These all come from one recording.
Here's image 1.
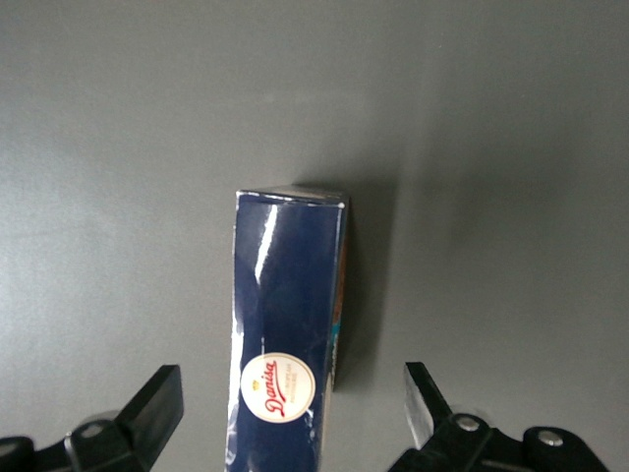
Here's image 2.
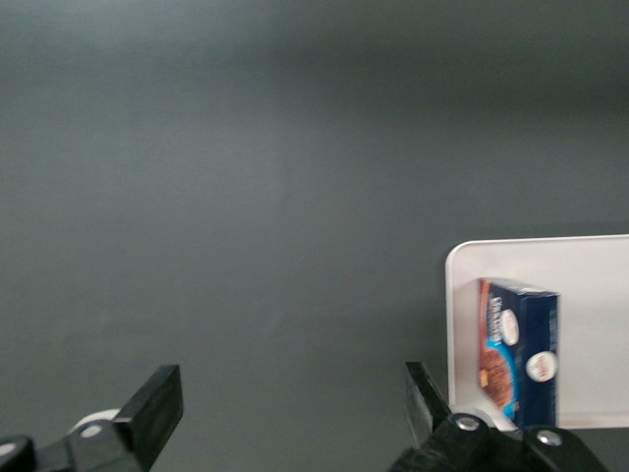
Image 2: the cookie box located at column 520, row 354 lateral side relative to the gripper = right
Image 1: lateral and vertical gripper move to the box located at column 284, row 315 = left by 0 centimeters; up by 3 centimeters
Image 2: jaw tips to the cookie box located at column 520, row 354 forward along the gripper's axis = 23 centimeters
